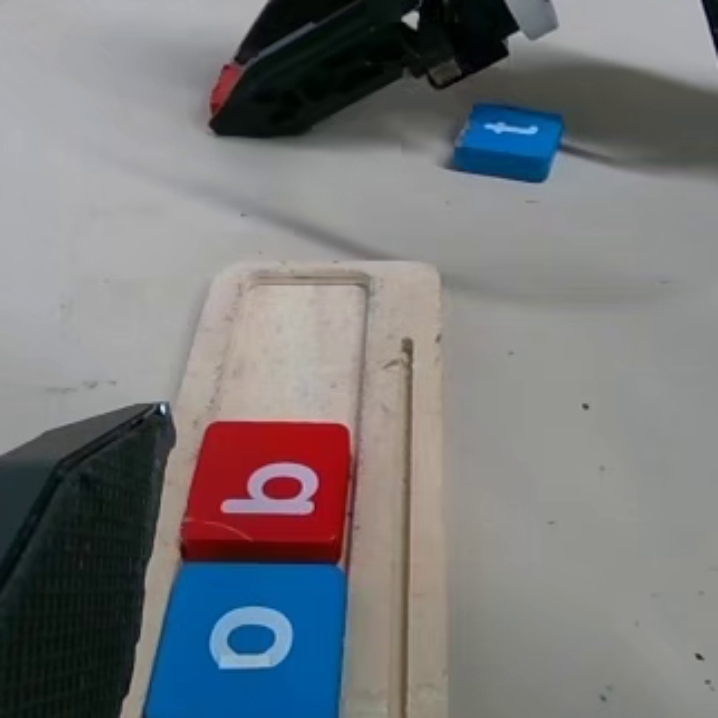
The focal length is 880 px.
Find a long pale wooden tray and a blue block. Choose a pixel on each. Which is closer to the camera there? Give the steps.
Long pale wooden tray: at (299, 340), depth ~ 22.1 cm
Blue block: at (250, 652), depth ~ 15.0 cm
Depths: 15.0 < 22.1
Closer to the camera: blue block
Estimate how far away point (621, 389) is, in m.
0.211
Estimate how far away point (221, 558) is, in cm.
16.8
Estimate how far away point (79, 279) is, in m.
0.241
